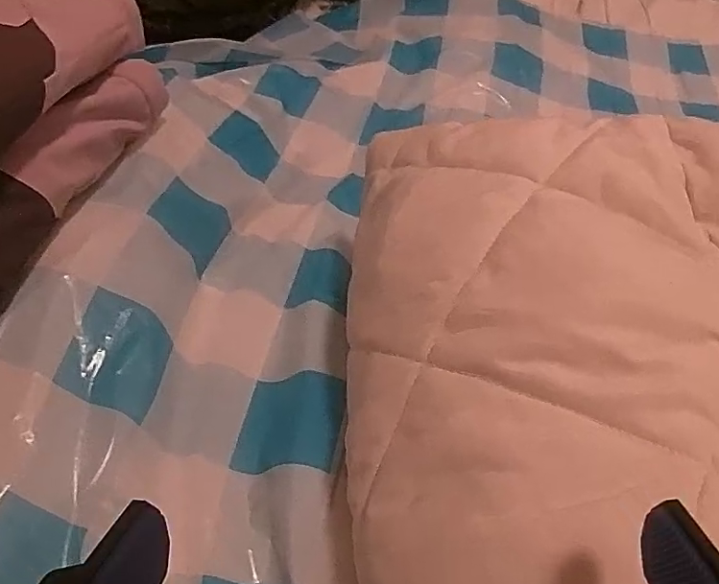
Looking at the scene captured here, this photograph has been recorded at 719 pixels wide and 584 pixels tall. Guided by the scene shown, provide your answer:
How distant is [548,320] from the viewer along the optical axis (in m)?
0.18

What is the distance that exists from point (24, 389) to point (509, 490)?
0.22 metres

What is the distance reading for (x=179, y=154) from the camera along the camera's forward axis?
385mm

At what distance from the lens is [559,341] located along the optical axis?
0.17 m

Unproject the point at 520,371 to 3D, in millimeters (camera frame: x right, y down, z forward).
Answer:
(47, 23, 169)

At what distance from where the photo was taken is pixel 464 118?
54.7cm

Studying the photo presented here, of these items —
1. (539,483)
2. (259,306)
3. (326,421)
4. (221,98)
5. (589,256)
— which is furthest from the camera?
(221,98)

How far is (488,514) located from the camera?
145 millimetres

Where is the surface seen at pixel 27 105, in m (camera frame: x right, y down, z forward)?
(-0.163, -0.094, 0.249)

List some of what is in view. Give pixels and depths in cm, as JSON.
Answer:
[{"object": "cream quilted garment", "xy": [608, 388], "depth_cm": 15.7}, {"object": "bed", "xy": [252, 254], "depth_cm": 39.2}]

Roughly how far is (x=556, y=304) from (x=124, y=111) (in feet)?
0.94

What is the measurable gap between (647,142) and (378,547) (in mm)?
203

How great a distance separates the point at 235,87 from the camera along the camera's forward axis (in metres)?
0.49

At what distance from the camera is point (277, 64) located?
0.55 metres

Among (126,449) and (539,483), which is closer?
(539,483)

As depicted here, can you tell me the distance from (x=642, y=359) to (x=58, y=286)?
268 mm

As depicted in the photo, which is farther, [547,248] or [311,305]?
[311,305]

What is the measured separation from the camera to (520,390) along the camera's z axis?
0.542 ft
